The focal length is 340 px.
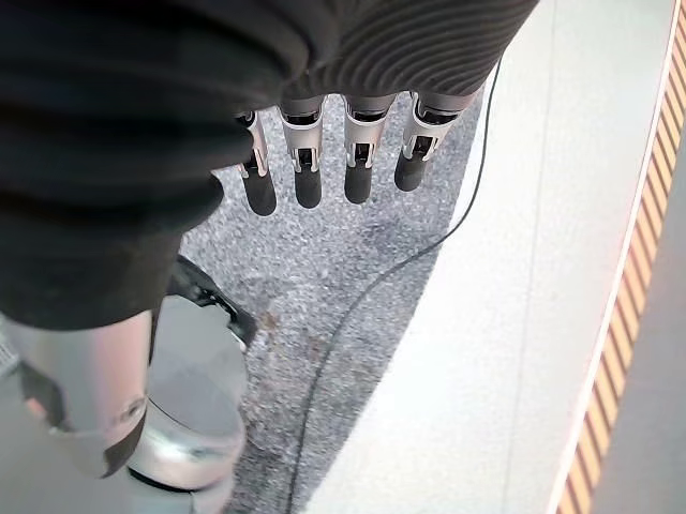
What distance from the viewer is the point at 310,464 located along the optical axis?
528mm

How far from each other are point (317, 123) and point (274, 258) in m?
0.415

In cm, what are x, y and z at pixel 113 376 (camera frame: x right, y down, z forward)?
(-3.9, 1.8, 6.1)

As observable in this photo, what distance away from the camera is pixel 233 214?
0.524 meters

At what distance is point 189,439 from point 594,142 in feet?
3.170

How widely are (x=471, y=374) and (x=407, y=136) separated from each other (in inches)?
22.11

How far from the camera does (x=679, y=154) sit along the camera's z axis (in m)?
0.815

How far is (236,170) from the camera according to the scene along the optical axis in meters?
0.530

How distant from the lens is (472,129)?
26.58 inches

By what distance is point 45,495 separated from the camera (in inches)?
3.92

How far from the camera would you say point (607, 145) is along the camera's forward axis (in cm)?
76.4

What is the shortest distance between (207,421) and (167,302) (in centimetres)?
9.5

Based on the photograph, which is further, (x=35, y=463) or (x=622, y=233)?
(x=622, y=233)

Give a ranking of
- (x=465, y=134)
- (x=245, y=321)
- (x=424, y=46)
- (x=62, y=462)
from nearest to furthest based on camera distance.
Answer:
1. (x=424, y=46)
2. (x=62, y=462)
3. (x=245, y=321)
4. (x=465, y=134)

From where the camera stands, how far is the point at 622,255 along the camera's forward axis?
2.393ft

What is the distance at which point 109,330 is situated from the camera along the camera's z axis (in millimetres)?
55

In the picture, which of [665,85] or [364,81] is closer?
[364,81]

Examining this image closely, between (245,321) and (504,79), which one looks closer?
(245,321)

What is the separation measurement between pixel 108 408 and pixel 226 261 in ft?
1.530

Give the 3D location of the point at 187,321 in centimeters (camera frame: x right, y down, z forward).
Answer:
(-9.5, 3.2, 22.6)

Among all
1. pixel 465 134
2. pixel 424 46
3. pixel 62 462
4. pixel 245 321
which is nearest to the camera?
pixel 424 46

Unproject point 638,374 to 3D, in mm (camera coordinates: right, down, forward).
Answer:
(640, 206, 695)

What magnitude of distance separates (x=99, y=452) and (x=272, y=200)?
132 millimetres
